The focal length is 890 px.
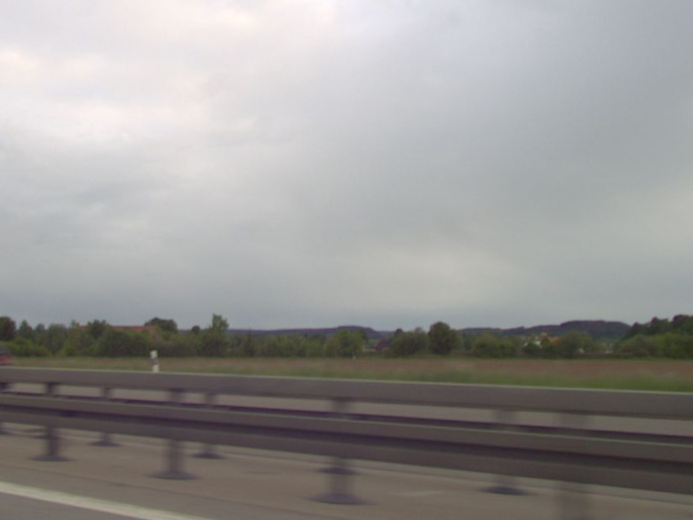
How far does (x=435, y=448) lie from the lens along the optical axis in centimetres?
691

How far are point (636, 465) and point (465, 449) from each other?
1205mm

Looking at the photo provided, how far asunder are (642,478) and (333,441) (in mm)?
2377

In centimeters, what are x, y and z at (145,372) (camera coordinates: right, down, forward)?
(-209, 112, 895)

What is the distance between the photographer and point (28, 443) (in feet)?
39.2

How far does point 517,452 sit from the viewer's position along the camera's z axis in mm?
6622

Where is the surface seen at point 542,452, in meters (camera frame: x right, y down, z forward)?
(1.37, 1.35, 6.60)

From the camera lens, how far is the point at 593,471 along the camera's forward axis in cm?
630

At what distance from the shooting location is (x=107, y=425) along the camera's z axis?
29.2 ft

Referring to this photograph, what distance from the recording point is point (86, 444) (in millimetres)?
12134

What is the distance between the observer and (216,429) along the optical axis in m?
8.12

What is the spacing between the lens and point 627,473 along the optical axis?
6.18 m

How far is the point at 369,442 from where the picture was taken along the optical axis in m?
7.27

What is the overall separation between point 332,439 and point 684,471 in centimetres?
269

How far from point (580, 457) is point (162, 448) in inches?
286

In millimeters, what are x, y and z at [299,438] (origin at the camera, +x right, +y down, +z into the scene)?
(-409, 1492, 7582)
